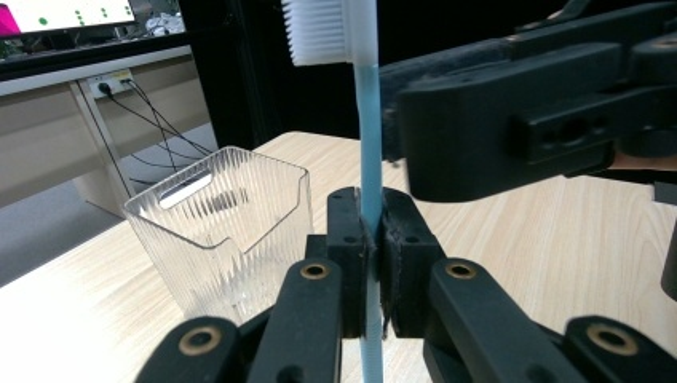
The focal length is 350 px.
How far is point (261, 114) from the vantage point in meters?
1.252

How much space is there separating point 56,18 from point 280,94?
35.24 inches

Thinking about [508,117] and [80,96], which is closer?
[508,117]

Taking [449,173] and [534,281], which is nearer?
[449,173]

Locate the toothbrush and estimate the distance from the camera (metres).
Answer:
(368, 150), 0.083 metres

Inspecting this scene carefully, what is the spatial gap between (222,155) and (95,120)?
1242 millimetres

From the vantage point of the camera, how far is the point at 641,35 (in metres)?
0.097

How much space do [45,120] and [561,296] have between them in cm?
145.7

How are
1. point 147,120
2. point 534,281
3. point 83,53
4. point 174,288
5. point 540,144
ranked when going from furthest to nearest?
point 147,120, point 83,53, point 534,281, point 174,288, point 540,144

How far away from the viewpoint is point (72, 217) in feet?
5.139

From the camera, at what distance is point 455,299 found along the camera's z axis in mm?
61

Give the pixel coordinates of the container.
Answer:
(222,232)

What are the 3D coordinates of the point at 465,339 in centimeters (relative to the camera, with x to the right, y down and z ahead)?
(2.0, 2.4, 5.5)

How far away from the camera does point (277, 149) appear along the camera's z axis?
0.595m

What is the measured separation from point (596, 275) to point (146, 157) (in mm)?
1993

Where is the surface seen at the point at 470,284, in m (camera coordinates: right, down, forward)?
(0.025, 0.018, 0.065)

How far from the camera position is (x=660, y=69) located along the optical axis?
8.0 cm

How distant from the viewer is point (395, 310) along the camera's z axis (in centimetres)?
8.0

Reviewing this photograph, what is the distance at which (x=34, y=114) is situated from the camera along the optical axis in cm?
110.0
